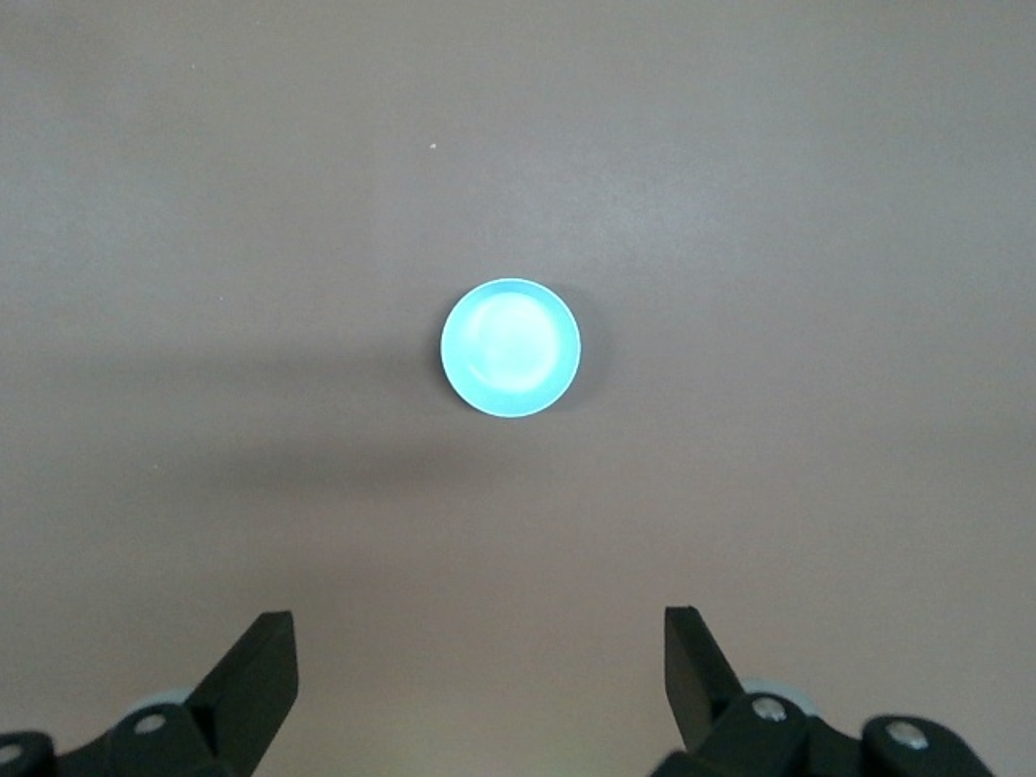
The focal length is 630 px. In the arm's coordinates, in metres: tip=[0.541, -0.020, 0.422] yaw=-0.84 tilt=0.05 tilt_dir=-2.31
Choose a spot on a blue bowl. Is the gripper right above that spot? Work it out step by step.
Blue bowl: pixel (509, 332)
Going straight down, the gripper lands at: (503, 378)
Error right in the picture ~ 0.006 m
Error up in the picture ~ 0.043 m
Picture right, in the arm's axes = (cos(yaw), sin(yaw)) = (cos(-0.84), sin(-0.84)) = (0.667, -0.745)
Picture up, in the arm's axes = (-sin(yaw), cos(yaw)) = (0.745, 0.667)
Move = error right * picture right + error up * picture up = 0.006 * (0.667, -0.745) + 0.043 * (0.745, 0.667) = (0.036, 0.024) m
New position = tip + move = (0.541, -0.020) + (0.036, 0.024) = (0.577, 0.004) m
Length of the move = sqrt(0.036**2 + 0.024**2) = 0.043 m
Lined up (within 0.02 m)? 0.043 >= 0.02, so no
